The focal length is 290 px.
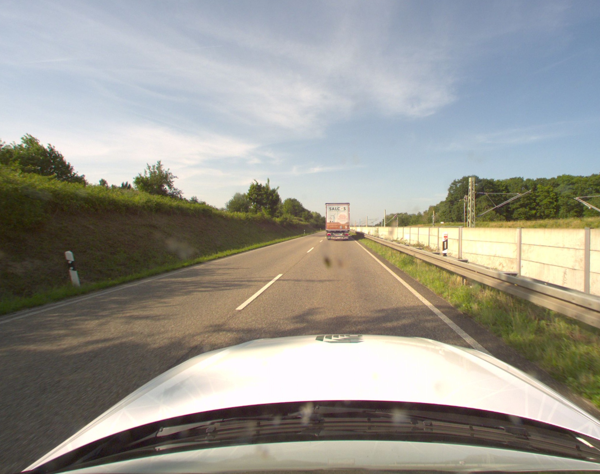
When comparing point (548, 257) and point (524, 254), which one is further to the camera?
point (524, 254)

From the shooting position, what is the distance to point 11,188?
1031 centimetres

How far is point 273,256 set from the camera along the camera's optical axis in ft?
48.9

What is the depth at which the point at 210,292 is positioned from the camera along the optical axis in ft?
22.9

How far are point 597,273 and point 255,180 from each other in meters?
39.6

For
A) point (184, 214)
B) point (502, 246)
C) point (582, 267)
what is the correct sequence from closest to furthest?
point (582, 267), point (502, 246), point (184, 214)

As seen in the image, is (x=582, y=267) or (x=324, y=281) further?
(x=582, y=267)

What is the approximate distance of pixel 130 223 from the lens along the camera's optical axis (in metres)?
16.6

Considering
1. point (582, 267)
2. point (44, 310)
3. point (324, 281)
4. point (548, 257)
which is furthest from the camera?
point (548, 257)

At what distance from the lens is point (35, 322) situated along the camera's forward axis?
5343mm

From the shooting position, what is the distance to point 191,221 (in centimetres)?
2352

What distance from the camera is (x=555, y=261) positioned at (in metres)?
13.9

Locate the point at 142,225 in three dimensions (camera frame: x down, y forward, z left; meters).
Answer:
(-0.65, 17.18, 8.60)

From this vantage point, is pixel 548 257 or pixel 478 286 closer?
pixel 478 286

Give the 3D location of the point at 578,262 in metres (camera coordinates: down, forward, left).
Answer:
(1.26, 12.40, -13.62)

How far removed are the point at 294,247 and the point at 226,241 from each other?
6300 mm

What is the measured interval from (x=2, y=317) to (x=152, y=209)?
1560 cm

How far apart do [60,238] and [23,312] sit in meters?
7.11

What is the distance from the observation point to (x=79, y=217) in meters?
14.2

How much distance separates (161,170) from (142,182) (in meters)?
4.99

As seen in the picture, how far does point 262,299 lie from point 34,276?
7.58 metres

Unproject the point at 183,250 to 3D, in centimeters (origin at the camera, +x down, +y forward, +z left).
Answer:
(74, 1758, 657)

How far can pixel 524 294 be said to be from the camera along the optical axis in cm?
390
